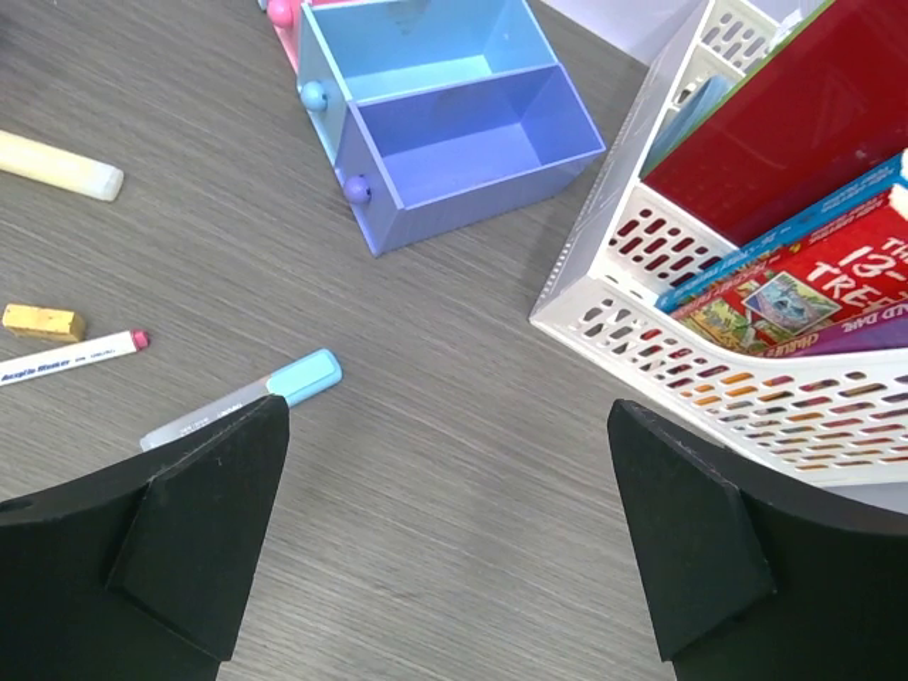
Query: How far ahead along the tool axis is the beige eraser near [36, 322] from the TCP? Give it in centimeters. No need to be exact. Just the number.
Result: 11
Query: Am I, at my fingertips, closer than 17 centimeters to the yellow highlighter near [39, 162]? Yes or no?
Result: no
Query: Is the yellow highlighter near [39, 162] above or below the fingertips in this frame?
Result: above
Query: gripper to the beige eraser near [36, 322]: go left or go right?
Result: left
